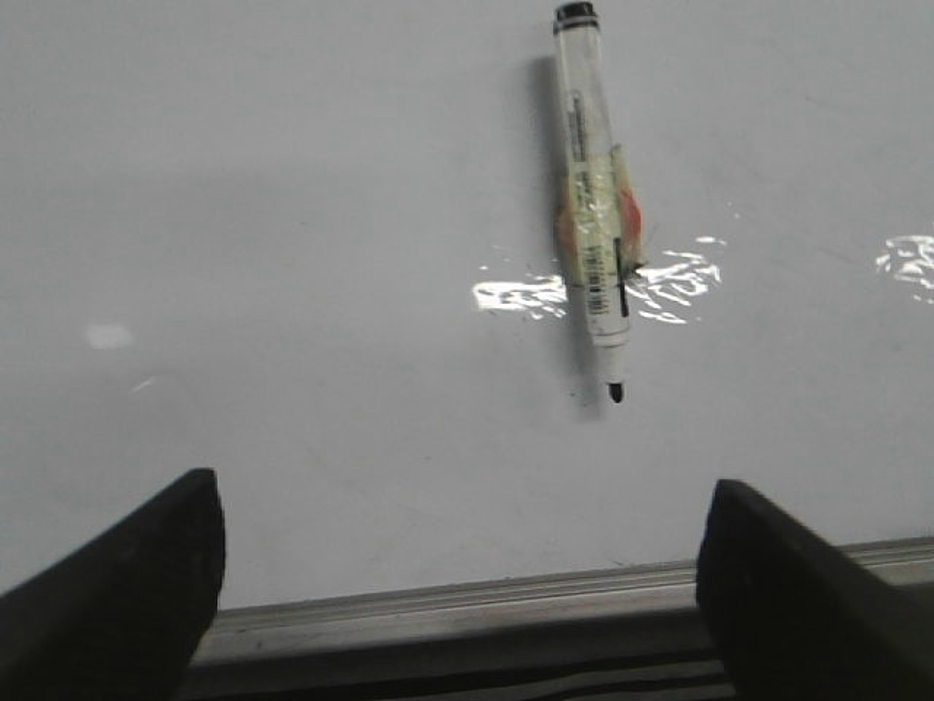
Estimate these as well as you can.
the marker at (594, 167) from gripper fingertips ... 16 cm
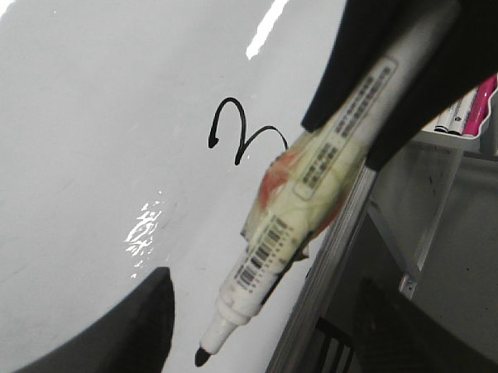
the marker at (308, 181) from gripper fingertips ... 4 cm
